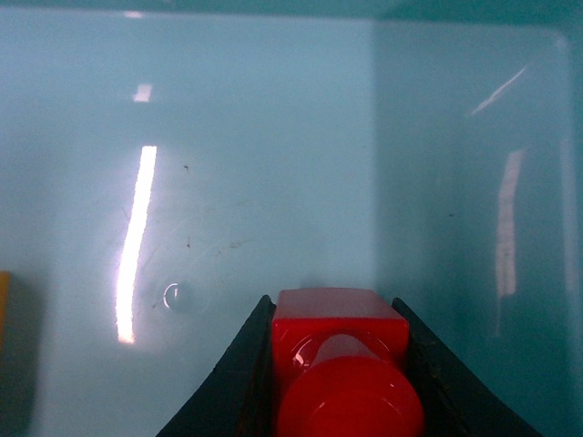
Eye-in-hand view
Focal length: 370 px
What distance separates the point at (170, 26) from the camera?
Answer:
Roughly 13.5 cm.
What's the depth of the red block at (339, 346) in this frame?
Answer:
Roughly 7.2 cm.
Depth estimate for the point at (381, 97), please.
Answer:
Roughly 13.6 cm.
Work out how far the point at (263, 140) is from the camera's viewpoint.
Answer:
Roughly 13.3 cm.
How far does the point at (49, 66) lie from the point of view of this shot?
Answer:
Roughly 13.5 cm.
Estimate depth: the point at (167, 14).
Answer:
Roughly 13.4 cm.
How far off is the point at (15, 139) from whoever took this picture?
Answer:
Roughly 13.2 cm.
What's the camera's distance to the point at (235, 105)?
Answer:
Roughly 13.4 cm.
